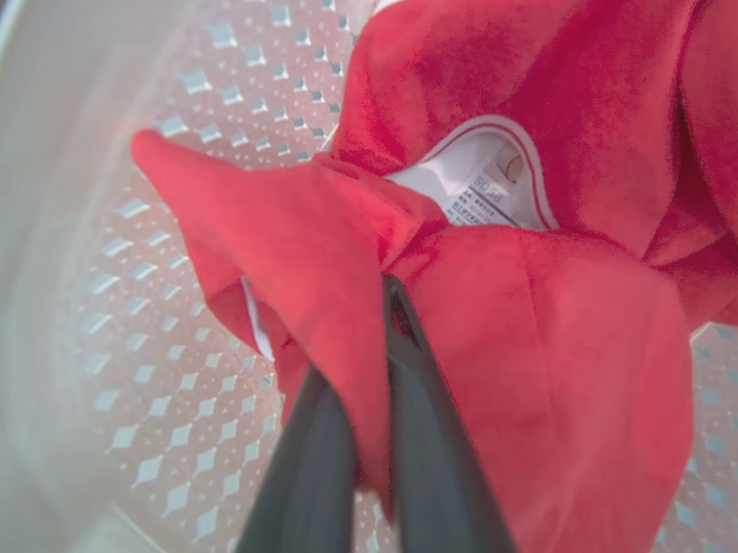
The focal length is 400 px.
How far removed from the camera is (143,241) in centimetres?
12.9

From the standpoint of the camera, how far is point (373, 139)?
0.14 meters

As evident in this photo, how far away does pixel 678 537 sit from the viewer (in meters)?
0.13

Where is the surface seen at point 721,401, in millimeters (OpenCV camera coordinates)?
(137, 49, 145)

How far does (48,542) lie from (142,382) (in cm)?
4.9

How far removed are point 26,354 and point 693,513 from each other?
0.703 ft

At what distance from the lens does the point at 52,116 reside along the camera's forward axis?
79 millimetres

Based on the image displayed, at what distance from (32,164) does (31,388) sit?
0.06m

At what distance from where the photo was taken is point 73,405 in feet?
0.38

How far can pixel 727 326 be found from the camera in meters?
0.16

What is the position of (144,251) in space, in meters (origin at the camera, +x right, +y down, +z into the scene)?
(-0.074, -0.009, 0.132)

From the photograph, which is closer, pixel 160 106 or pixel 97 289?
pixel 160 106

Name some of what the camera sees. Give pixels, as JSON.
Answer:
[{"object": "clothing", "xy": [577, 369]}]

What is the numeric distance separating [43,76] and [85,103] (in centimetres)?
1.1

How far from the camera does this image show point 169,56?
93 millimetres

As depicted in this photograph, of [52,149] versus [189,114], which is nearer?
[52,149]

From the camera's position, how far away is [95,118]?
0.288 feet

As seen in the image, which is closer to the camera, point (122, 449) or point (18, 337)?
point (18, 337)
